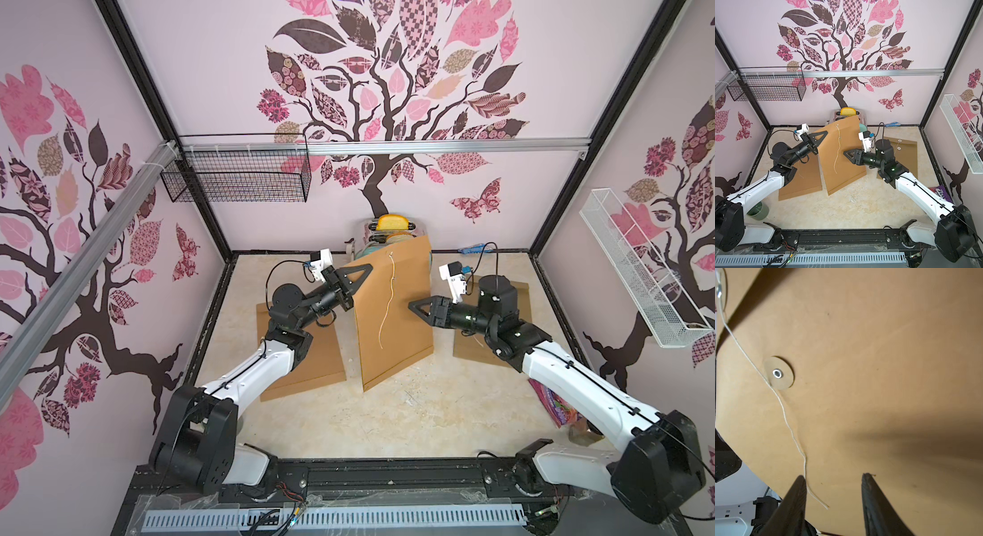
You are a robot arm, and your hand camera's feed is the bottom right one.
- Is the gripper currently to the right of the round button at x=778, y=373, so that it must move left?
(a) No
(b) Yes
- b
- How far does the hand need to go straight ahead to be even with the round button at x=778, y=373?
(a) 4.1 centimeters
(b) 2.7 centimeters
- a
